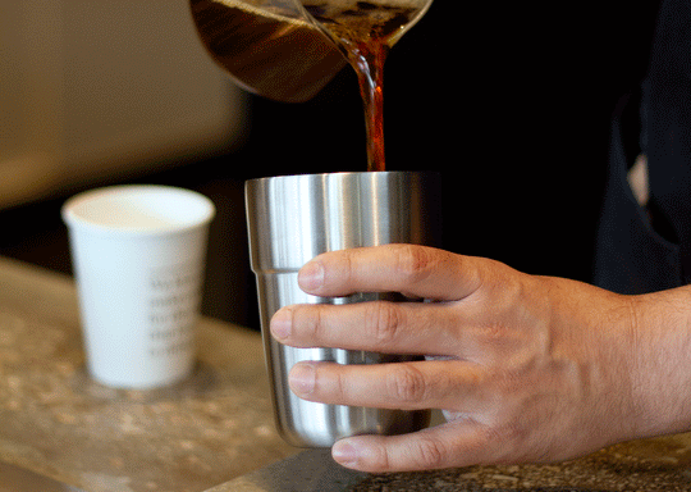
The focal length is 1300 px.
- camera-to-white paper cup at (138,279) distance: 71.7 centimeters
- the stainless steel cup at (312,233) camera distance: 51.9 centimeters
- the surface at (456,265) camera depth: 51.4 centimeters
